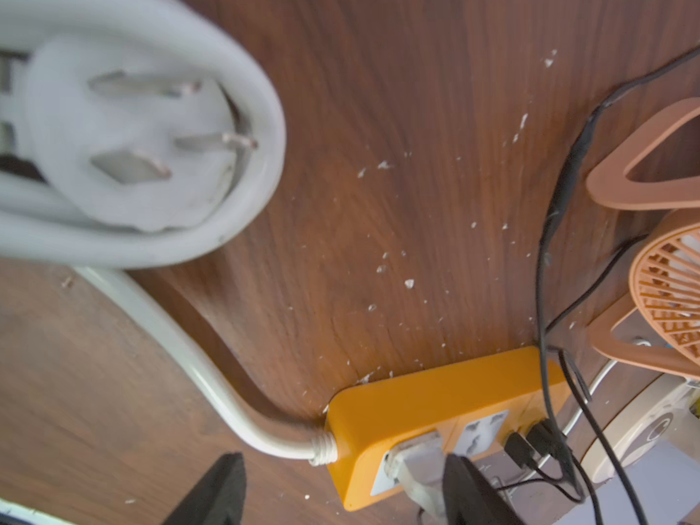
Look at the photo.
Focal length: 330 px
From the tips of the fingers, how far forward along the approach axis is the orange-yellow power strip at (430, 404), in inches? The gripper's remaining advance to be level with the orange-yellow power strip at (430, 404) is 2.4in.
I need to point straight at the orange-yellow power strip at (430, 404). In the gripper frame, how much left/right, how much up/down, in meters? The sideways and vertical offset from the gripper's axis to the orange-yellow power strip at (430, 404) is 0.046m to the right and 0.048m down.
